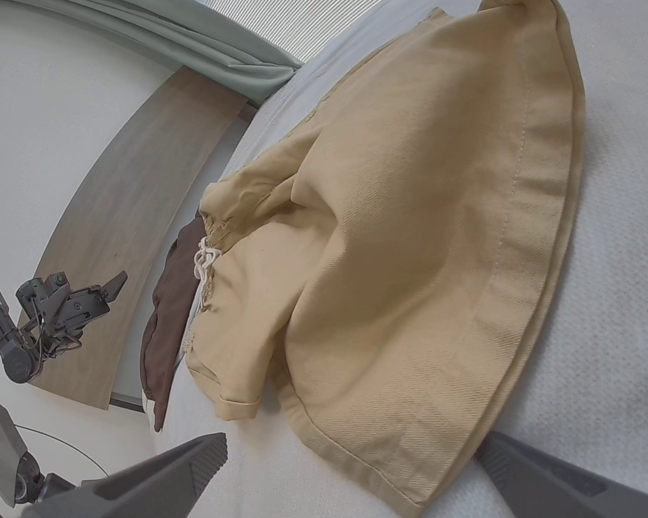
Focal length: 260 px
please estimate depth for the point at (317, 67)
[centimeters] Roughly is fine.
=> 66 centimetres
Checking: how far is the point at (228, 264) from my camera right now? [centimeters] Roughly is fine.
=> 29 centimetres
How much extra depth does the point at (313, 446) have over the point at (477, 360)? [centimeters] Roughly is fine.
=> 3 centimetres
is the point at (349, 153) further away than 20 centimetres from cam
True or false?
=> false
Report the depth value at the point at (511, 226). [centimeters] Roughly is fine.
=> 8 centimetres
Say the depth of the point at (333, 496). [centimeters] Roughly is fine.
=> 8 centimetres
